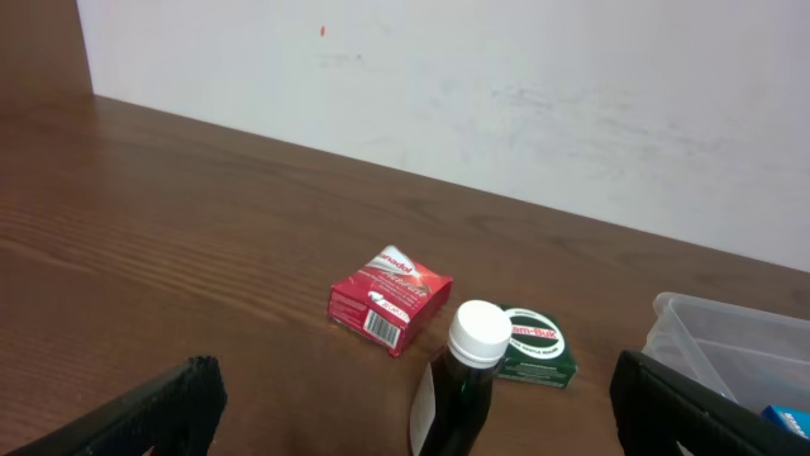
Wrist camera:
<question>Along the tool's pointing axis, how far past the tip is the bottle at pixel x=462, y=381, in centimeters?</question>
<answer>About 8.3 centimeters.</answer>
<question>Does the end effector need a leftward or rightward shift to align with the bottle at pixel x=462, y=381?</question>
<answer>Right.</answer>
